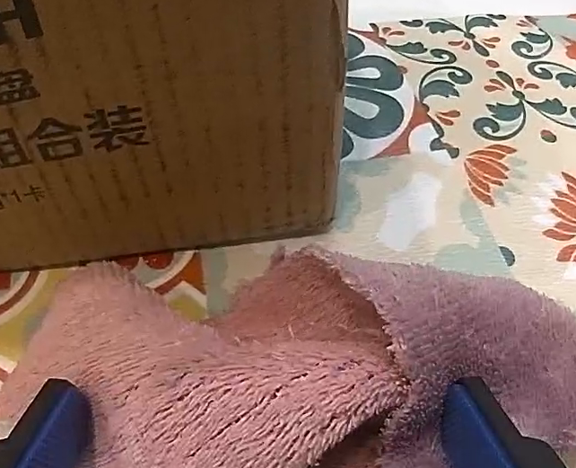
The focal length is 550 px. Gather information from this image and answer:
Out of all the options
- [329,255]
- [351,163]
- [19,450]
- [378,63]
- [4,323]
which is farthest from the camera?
[378,63]

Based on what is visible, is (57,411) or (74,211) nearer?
(57,411)

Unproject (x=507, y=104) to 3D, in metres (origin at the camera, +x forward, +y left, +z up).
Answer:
(0.213, -0.091, 0.053)

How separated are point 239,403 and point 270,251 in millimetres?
74

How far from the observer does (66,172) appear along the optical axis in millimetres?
130

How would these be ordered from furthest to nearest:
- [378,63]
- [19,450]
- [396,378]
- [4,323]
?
[378,63]
[4,323]
[396,378]
[19,450]

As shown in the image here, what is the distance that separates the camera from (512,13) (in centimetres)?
26.3

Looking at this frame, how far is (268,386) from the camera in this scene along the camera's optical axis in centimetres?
9.9

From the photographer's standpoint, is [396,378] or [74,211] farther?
[74,211]

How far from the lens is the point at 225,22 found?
4.11 inches

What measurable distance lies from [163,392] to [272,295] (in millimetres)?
38

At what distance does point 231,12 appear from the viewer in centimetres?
10.3

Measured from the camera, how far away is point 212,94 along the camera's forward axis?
11.9cm

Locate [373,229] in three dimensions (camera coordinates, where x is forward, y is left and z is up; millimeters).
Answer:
(173, -27, 1)

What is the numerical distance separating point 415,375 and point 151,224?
0.281ft

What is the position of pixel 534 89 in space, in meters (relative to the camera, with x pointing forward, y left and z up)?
(0.220, -0.108, 0.063)

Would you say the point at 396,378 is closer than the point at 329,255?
Yes

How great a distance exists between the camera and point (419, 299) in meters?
0.112

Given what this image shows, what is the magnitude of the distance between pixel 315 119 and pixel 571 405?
0.092 m

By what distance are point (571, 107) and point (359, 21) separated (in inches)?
4.27

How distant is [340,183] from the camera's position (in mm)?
186

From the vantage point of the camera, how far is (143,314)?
117mm

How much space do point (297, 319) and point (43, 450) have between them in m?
0.060
